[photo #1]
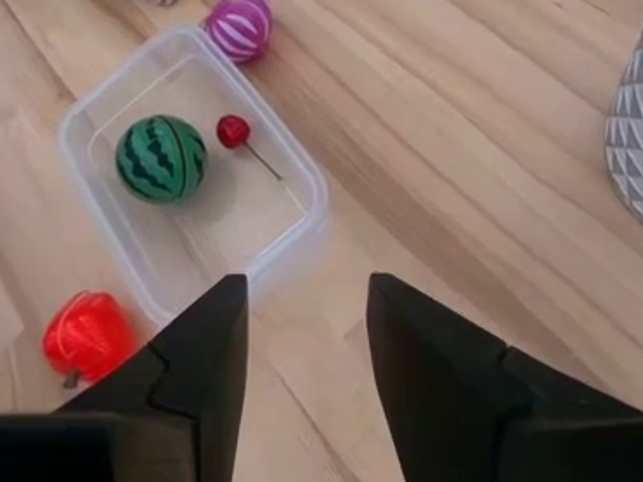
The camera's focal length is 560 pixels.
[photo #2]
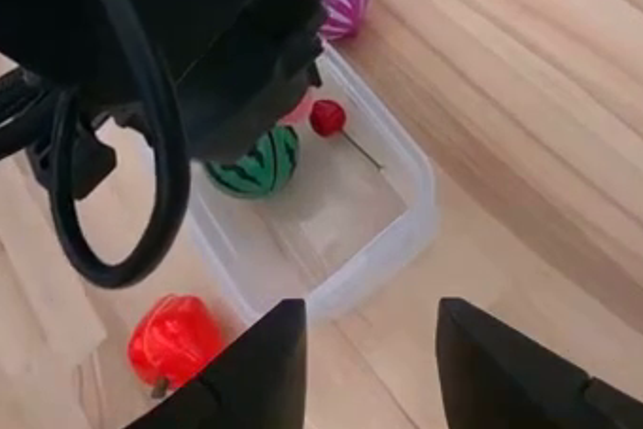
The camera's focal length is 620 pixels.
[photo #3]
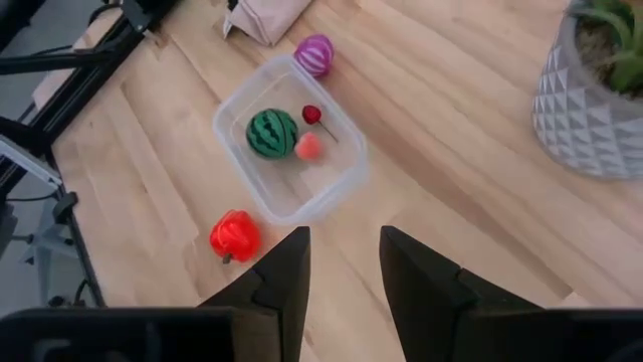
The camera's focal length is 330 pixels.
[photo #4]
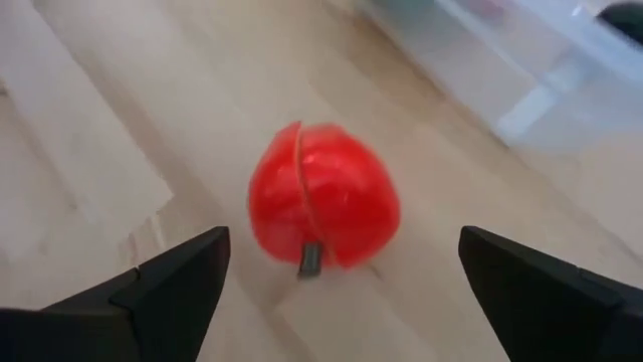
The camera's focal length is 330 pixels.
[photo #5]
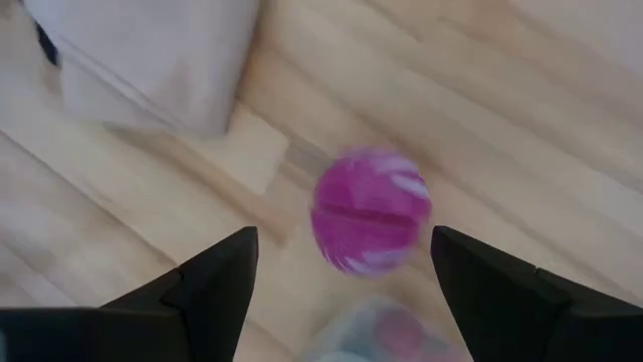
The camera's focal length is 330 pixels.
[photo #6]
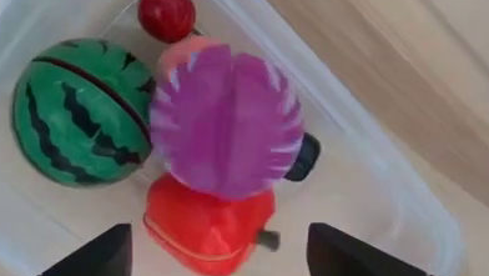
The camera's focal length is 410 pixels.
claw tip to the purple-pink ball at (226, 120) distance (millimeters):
44
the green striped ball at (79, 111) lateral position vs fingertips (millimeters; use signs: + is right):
-50
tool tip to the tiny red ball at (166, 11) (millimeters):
109
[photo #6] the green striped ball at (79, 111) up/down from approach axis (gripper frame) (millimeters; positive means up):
25
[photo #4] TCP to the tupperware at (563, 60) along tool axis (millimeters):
79
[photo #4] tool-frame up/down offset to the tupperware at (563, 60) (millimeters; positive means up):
57
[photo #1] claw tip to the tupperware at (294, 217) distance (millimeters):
273
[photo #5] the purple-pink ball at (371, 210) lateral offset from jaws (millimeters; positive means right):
9
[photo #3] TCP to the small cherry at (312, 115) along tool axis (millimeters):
312
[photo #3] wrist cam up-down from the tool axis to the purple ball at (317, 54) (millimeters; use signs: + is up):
64
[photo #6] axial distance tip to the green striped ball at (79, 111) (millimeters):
46
